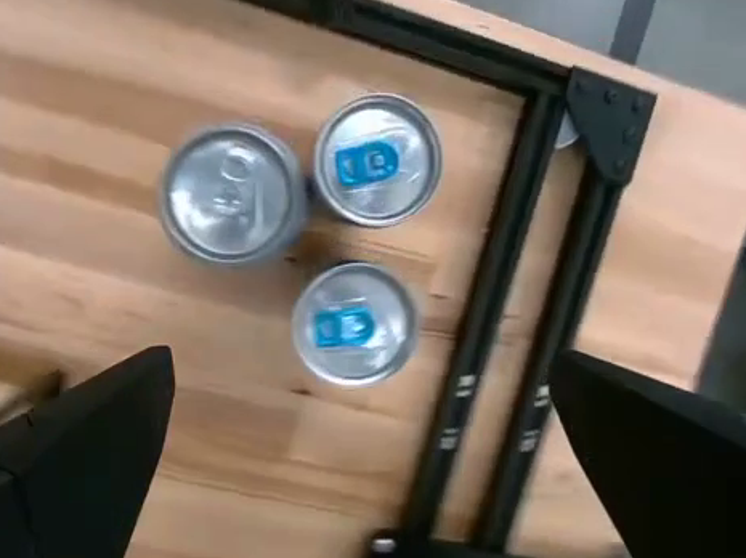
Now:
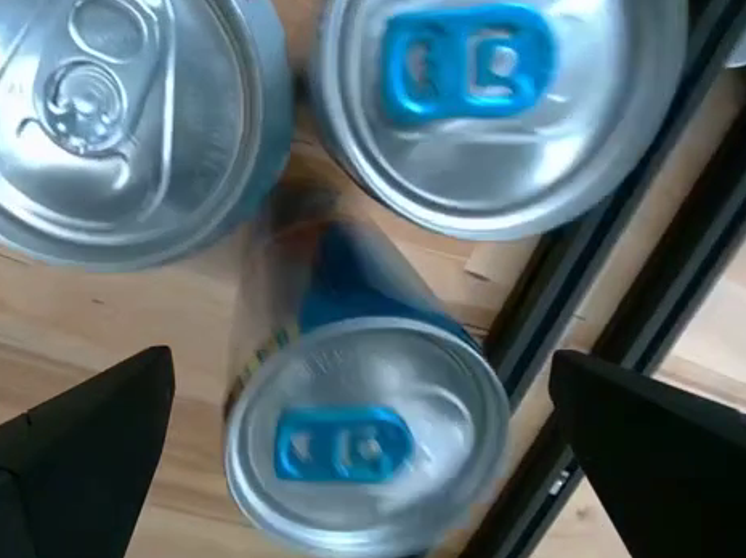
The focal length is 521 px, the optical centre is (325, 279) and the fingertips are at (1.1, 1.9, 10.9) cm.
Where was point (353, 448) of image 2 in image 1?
[349, 326]
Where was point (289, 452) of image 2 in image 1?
[321, 333]
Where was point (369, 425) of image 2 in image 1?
[355, 315]
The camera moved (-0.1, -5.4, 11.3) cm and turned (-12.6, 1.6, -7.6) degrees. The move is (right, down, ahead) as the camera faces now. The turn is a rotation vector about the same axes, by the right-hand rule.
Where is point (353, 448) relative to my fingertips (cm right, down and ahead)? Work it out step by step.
Match in image 1: (349, 326)
Lens distortion: small
Without the rotation = (349, 326) rotated by (12.6, -1.6, 7.6) degrees = (336, 213)
Disparity in y = 213 − 448 = -235 px
Pixels from centre = 213 − 279 = -66 px
Depth = (focal length × move down − pixels from centre × move ahead) ÷ disparity = (521 × (-5.4) − (-66) × 11.3) ÷ (-235) = (-2813.4 − (-745.8)) ÷ (-235) = -2067.6 ÷ (-235) = 8.8 cm
Right of the camera = (x − centre x) × depth ÷ focal length = (353 − 325) × 8.8 ÷ 521 = 0.5 cm
Down from the camera = (y − centre y) × depth ÷ focal length = (448 − 279) × 8.8 ÷ 521 = 2.9 cm
Offset = (right, down, depth) − fingertips = (0.5, 2.9, 8.8) − (1.1, 1.9, 10.9) = (-0.6, 1.0, -2.1) cm
Is that point where the fingertips would close? yes
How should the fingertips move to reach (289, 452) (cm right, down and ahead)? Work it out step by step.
Match in image 1: (321, 333)
Lens distortion: small
Without the rotation = (321, 333) rotated by (12.6, -1.6, 7.6) degrees = (307, 216)
Disparity in y = 216 − 452 = -236 px
Pixels from centre = 216 − 279 = -63 px
Depth = (focal length × move down − pixels from centre × move ahead) ÷ disparity = (521 × (-5.4) − (-63) × 11.3) ÷ (-236) = (-2813.4 − (-711.9)) ÷ (-236) = -2101.5 ÷ (-236) = 8.9 cm
Right of the camera = (x − centre x) × depth ÷ focal length = (289 − 325) × 8.9 ÷ 521 = -0.6 cm
Down from the camera = (y − centre y) × depth ÷ focal length = (452 − 279) × 8.9 ÷ 521 = 3.0 cm
Offset = (right, down, depth) − fingertips = (-0.6, 3.0, 8.9) − (1.1, 1.9, 10.9) = (-1.7, 1.1, -2.0) cm
Is that point where the fingertips would close? yes
